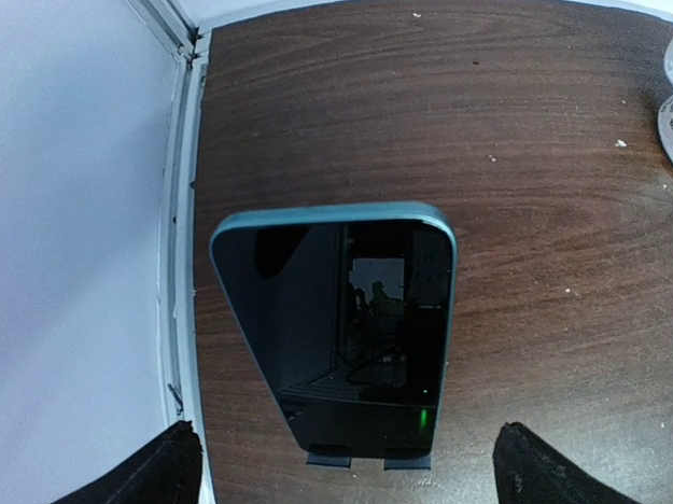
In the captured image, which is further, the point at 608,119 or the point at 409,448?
the point at 608,119

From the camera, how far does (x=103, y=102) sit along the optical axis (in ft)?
0.732

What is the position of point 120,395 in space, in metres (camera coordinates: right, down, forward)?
(-0.152, 0.099, 0.209)

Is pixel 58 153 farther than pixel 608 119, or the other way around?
pixel 608 119

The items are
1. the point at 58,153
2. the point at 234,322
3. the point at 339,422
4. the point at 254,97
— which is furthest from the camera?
the point at 254,97

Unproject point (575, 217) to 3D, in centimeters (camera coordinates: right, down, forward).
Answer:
(17.8, -2.7, 22.9)

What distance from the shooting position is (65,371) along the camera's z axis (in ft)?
0.547

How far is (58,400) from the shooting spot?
0.512ft

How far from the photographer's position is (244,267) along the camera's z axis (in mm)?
105

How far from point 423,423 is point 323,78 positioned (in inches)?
10.35

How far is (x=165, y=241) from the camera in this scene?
0.301 metres

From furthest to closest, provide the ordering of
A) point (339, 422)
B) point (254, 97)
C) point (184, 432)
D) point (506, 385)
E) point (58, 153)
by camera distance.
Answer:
1. point (254, 97)
2. point (506, 385)
3. point (58, 153)
4. point (339, 422)
5. point (184, 432)

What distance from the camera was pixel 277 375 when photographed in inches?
5.33

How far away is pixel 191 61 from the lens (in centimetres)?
32.6

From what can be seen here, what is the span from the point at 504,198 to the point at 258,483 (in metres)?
0.276

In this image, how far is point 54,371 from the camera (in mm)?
159

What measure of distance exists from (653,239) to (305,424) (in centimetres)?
29.1

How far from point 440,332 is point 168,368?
0.266m

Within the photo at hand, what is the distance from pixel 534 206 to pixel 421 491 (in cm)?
22.0

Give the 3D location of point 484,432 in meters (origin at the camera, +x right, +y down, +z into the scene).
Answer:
(0.101, 0.123, 0.213)

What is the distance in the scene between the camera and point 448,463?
0.213 m

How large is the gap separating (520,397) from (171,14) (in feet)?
1.498

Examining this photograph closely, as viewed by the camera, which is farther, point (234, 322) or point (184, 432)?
point (234, 322)
